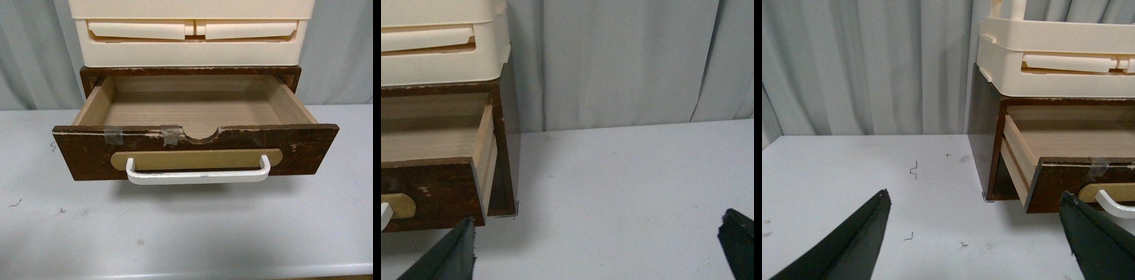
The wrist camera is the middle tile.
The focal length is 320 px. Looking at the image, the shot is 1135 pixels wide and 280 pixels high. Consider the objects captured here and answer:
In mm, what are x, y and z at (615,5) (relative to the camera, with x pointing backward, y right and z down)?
(-578, 86, -241)

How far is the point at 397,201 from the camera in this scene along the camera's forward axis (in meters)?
0.277

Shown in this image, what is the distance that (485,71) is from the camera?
1.241 ft

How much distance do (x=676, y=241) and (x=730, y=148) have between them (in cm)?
31.6

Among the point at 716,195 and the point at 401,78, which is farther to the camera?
the point at 716,195

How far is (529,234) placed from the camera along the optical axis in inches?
18.04

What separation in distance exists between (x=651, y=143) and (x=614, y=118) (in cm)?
9.9

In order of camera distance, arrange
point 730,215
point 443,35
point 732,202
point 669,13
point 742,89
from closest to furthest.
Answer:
1. point 730,215
2. point 443,35
3. point 732,202
4. point 669,13
5. point 742,89

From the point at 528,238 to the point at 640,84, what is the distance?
40.1 centimetres

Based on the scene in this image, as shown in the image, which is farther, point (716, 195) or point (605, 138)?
point (605, 138)

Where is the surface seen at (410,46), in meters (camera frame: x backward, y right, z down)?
(-0.354, -0.178, -0.106)

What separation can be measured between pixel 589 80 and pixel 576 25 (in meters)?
0.115

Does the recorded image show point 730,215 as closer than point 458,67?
Yes

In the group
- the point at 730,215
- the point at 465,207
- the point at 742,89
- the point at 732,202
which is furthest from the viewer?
the point at 742,89

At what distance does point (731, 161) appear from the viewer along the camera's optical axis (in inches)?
24.79

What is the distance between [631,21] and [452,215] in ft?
1.564

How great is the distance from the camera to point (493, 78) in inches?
15.21

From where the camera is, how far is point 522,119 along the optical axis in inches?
27.80

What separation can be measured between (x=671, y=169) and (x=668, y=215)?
131mm

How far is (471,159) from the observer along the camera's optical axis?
274 millimetres

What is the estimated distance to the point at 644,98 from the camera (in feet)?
2.287

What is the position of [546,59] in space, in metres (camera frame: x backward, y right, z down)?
(-0.625, -0.042, -0.157)

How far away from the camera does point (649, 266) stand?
411mm
